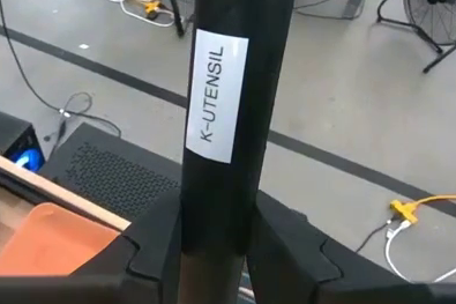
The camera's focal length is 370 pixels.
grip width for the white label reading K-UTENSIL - 1 centimeter
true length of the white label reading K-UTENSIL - 3 centimeters
